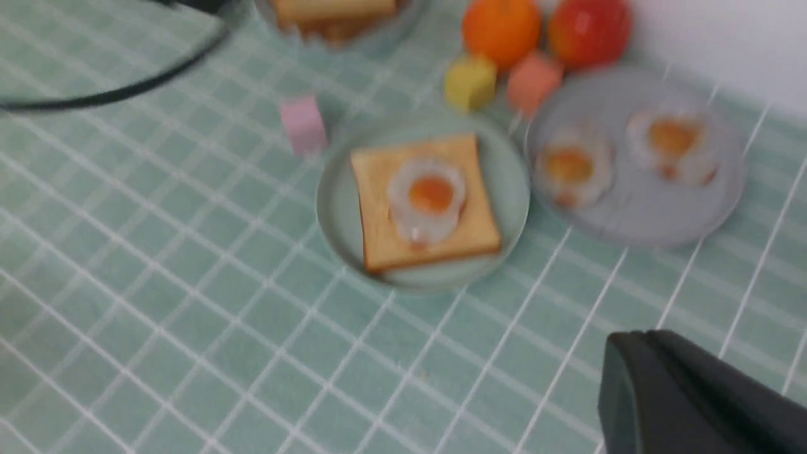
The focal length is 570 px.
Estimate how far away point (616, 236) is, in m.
0.484
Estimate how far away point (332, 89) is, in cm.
60.1
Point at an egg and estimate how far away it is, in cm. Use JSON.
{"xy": [427, 183], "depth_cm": 49.1}
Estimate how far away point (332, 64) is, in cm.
61.8
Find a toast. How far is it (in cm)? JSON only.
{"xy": [475, 240], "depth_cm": 46.8}
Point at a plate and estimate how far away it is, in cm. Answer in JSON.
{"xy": [421, 125], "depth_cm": 55.1}
